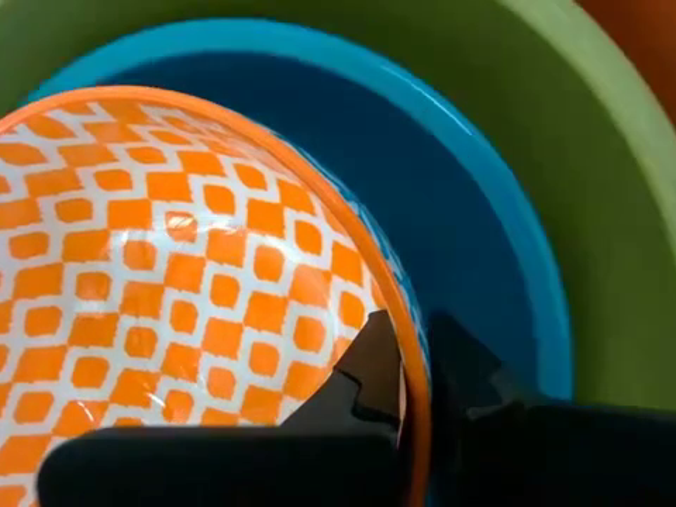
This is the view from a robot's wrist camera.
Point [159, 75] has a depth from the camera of 0.12 m.
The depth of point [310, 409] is 0.06 m.
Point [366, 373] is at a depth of 0.07 m.
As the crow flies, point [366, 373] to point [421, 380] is 0.01 m.
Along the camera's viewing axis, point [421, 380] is 0.08 m out.
